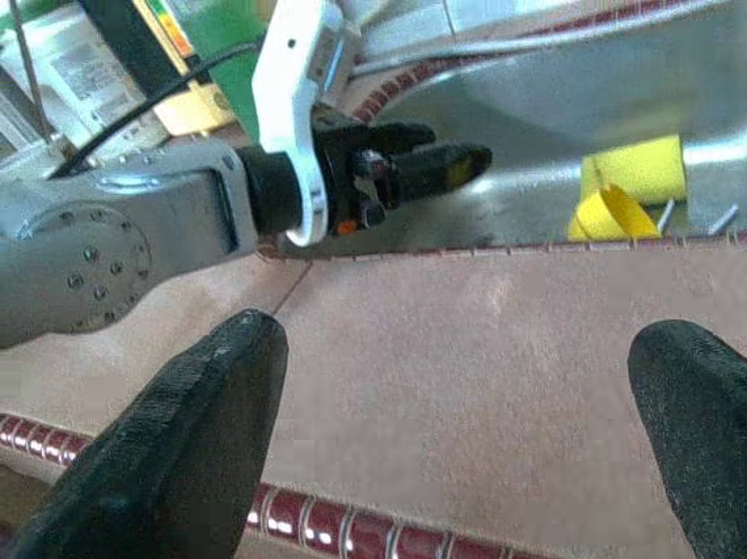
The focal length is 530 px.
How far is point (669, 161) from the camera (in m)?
0.49
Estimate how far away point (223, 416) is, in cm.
7.1
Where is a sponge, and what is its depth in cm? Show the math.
Position in the image: (648, 169)
Opposite edges: (582, 180), (683, 166)
Span in the image = √((683 − 582)² + (180 − 166)²) = 102 px
Real span ≈ 9.2 cm
Depth = focal length × real span ÷ span in the image = 530 × 9.2 ÷ 102 = 47.8 cm
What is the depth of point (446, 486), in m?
0.18
